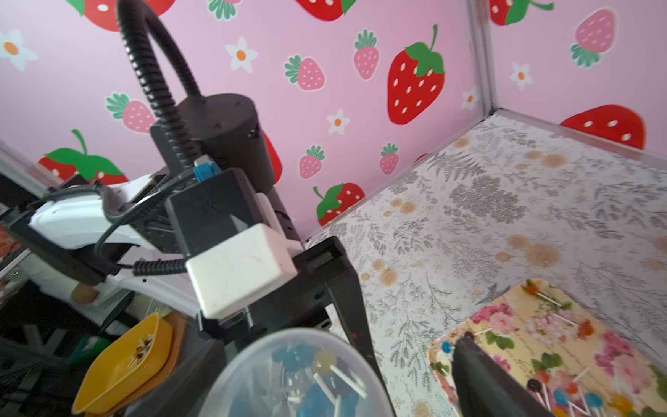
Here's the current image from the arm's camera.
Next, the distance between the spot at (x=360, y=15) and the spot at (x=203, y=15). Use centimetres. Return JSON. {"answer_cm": 32.4}
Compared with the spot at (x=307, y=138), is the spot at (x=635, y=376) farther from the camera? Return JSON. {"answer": false}
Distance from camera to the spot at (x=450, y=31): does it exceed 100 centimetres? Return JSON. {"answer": false}
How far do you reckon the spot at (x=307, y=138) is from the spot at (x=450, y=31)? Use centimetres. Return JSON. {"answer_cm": 43.7}
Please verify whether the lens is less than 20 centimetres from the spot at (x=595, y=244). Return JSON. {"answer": false}
